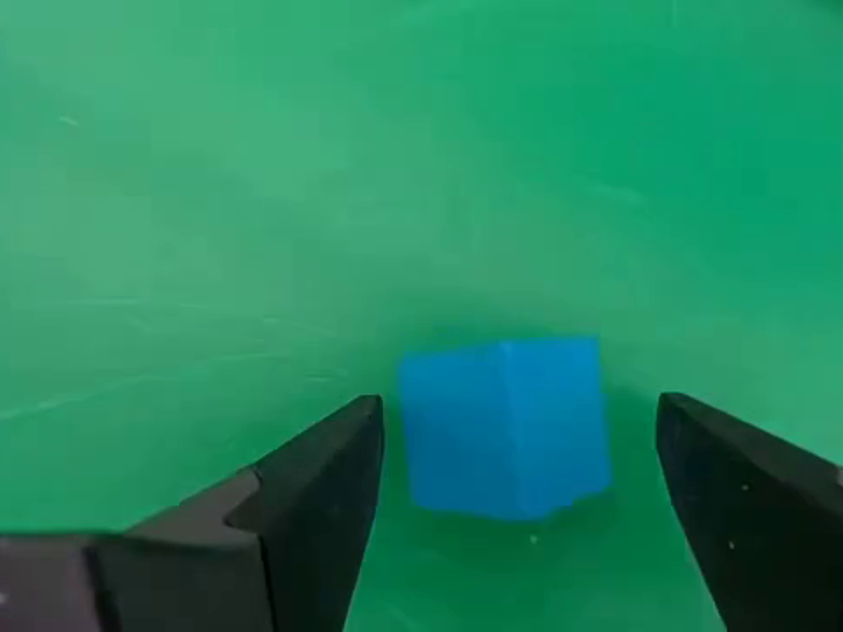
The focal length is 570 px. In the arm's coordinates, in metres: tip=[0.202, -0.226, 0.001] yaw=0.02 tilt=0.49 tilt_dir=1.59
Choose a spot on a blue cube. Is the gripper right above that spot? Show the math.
Blue cube: pixel (503, 427)
Where the gripper would land: (515, 415)
Error right in the picture ≈ -0.003 m
Error up in the picture ≈ -0.001 m
Picture right, in the arm's axes = (cos(yaw), sin(yaw)) = (cos(0.02), sin(0.02)) = (1.000, 0.020)
Picture up, in the arm's axes = (-sin(yaw), cos(yaw)) = (-0.020, 1.000)
Move = error right * picture right + error up * picture up = -0.003 * (1.000, 0.020) + (-0.001) * (-0.020, 1.000) = (-0.003, -0.001) m
New position = tip + move = (0.202, -0.226) + (-0.003, -0.001) = (0.199, -0.227) m
Distance to move = sqrt((-0.003)^2 + (-0.001)^2) = 0.003 m
Lined up (within 0.02 m)? 0.003 < 0.02, so yes
